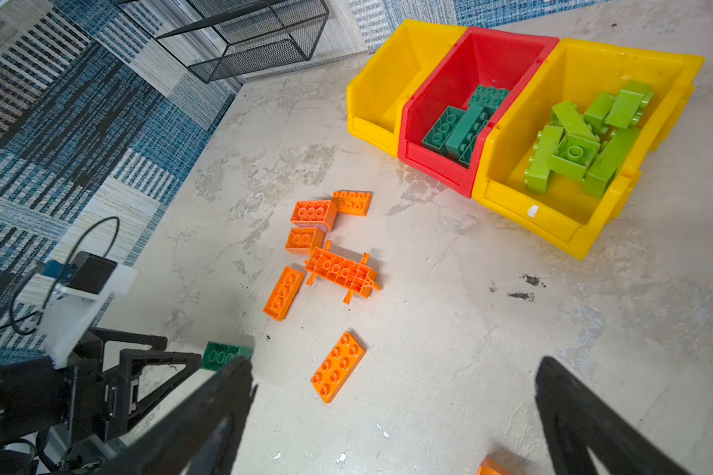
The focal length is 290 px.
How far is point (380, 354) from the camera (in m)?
0.317
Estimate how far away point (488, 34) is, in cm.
35.9
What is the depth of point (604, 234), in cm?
28.2
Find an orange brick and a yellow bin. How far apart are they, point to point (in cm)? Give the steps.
Orange brick: at (348, 352), depth: about 31.8 cm
Yellow bin: at (585, 68), depth: about 30.6 cm
Offset across the image: about 38.1 cm
Depth offset = 31.8 - 30.6 = 1.2 cm
Distance = sqrt(offset across the image^2 + depth offset^2) = sqrt(38.1^2 + 1.2^2) = 38.1 cm
